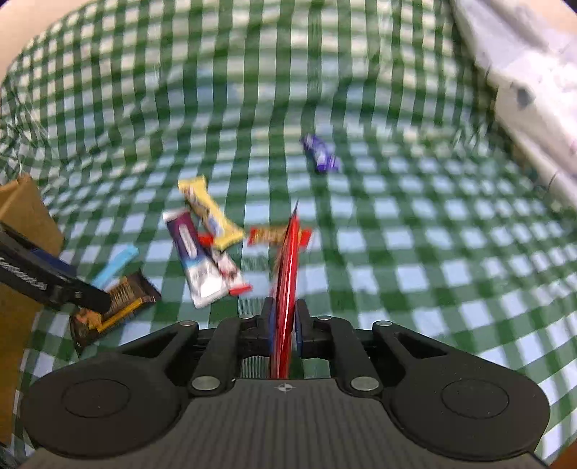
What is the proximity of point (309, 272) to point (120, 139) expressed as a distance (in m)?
0.498

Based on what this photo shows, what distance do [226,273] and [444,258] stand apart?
247 mm

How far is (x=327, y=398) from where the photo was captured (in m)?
0.052

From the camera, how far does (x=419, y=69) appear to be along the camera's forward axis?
1.461ft

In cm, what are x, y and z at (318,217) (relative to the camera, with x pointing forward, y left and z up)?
(33.1, -3.9, 2.9)

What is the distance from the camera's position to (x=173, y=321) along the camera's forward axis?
0.236 meters

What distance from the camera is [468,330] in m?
0.207

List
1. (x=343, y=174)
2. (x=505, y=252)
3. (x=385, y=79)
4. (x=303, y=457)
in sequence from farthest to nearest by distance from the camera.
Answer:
(x=385, y=79) > (x=343, y=174) > (x=505, y=252) > (x=303, y=457)

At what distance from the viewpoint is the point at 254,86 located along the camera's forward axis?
0.454m

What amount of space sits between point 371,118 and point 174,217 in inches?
16.67

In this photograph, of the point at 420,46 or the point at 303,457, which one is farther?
the point at 420,46

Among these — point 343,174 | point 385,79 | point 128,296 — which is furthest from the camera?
point 385,79

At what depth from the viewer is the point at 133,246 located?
0.312m

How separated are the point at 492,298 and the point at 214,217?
33.5cm

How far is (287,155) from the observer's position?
0.445 m

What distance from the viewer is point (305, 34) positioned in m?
0.411

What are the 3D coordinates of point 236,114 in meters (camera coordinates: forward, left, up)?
(0.469, 0.095, 0.240)

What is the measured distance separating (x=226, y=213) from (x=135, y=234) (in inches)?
5.19

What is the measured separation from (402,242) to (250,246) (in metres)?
0.177

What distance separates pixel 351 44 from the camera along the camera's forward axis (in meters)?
0.421

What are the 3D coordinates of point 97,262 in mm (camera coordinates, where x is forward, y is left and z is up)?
(294, 252, -28)

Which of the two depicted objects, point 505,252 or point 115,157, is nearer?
point 505,252

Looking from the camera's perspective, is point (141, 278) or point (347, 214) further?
point (347, 214)
